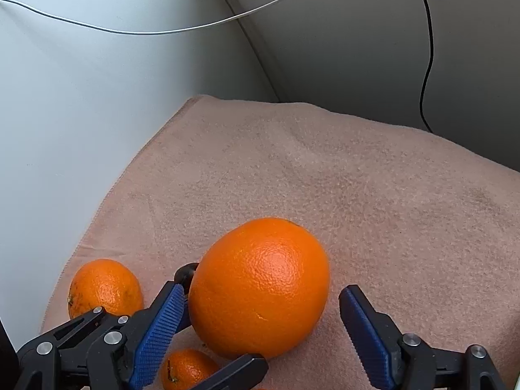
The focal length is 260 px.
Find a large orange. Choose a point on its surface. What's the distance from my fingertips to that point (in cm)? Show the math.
Where the fingertips would meet: pixel (261, 290), depth ≈ 12.9 cm
Large orange: pixel (261, 283), depth ≈ 10.1 cm
Forward = object depth − fingertip depth = 10.1 − 12.9 = -2.8 cm
Right of the fingertips ≈ 0.0 cm
Down from the fingertips ≈ -1.1 cm
Straight-line distance = √(forward² + right² + down²) = √((-2.8)² + 0.0² + (-1.1)²) = 3.0 cm
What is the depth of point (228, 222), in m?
0.19
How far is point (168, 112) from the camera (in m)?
0.30
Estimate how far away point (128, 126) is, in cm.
26.3
